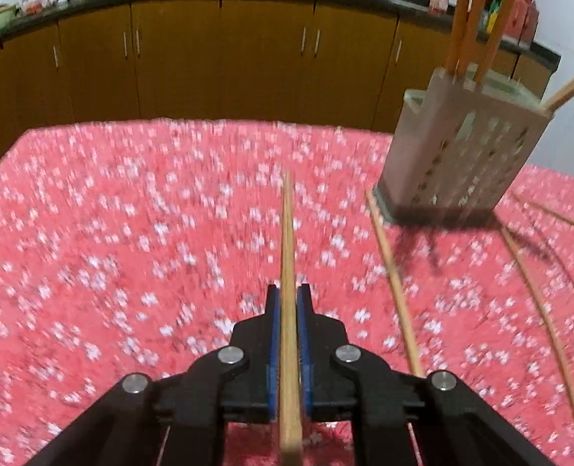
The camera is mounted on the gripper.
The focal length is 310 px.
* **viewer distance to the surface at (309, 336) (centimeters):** 9.2
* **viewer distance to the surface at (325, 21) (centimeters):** 105.1
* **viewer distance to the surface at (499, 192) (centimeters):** 25.2
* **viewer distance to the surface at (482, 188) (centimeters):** 24.6
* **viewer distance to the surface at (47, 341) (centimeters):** 15.5
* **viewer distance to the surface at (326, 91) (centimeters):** 130.1
